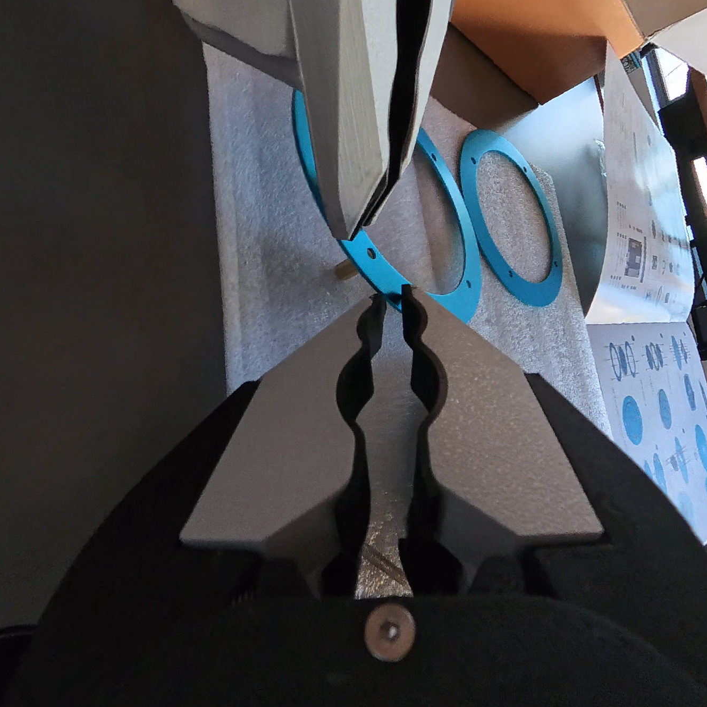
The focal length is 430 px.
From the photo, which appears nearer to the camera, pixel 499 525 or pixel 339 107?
pixel 499 525

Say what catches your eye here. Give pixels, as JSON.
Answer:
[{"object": "small brass post", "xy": [342, 271]}]

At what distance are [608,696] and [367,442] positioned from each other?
0.112 meters

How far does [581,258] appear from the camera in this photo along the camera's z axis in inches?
13.12

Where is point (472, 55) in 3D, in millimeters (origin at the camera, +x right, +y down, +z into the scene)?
(86, -211, 284)

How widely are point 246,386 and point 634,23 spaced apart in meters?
0.369

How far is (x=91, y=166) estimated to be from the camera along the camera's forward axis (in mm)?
120

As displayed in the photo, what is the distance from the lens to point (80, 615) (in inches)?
2.41

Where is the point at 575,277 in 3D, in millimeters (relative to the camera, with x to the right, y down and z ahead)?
(177, -62, 318)

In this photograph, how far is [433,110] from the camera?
22.7 centimetres

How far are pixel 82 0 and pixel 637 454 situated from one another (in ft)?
1.322

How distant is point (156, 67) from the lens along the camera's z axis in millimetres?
137

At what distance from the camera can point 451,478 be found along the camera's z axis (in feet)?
0.238

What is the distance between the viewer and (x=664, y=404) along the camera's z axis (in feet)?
1.241

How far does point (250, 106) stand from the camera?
15.2cm

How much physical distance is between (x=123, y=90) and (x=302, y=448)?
12.0cm
